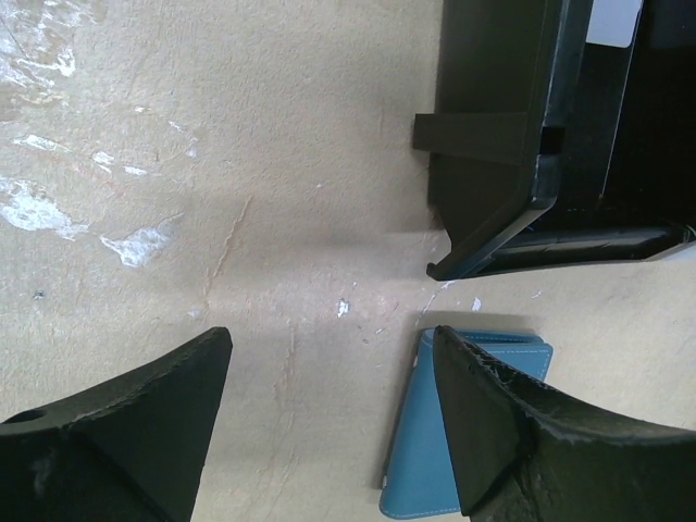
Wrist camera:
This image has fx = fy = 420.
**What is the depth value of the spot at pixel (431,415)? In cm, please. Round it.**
21 cm or so.

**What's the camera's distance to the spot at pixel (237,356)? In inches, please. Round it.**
7 in from the camera.

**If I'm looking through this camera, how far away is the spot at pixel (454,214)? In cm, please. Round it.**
Estimated at 16 cm.

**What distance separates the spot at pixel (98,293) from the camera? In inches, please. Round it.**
Roughly 6 in from the viewpoint.

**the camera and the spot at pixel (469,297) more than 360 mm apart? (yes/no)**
No.

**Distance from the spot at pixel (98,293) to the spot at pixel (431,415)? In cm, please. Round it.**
The distance is about 16 cm.

